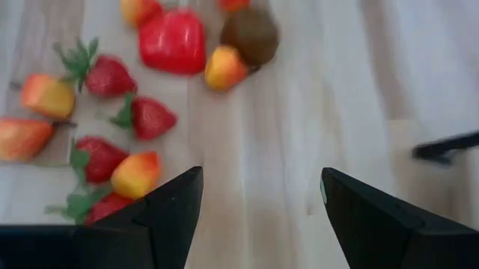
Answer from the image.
Which way would a fan aimed from the brown fruit seen at (250, 33) at the orange-red fruit seen at (25, 134) push the air, left or right as seen by the camera?
Options: left | right
left
From the camera's view, to sweep the orange-red fruit seen at (25, 134) away from the gripper, do you sweep to the right?
Options: yes | no
no
